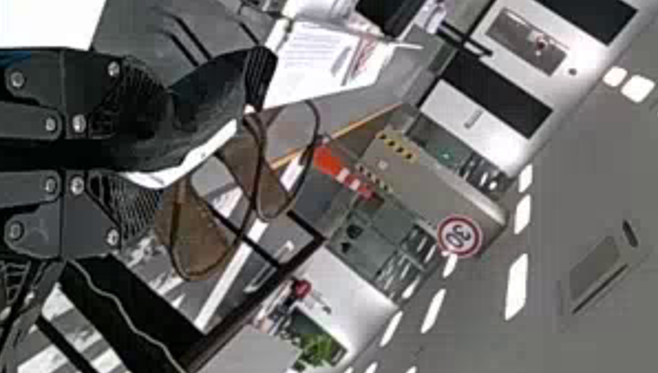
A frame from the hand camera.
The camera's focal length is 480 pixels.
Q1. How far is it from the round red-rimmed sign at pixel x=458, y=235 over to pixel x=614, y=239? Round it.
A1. 155 cm.

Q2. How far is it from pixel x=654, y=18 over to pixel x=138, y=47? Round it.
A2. 856 cm.

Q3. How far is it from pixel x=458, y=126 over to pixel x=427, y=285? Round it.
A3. 323 cm.

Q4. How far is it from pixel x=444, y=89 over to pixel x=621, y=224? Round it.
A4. 497 cm.

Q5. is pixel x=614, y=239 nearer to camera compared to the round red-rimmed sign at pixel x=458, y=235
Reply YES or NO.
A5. YES.

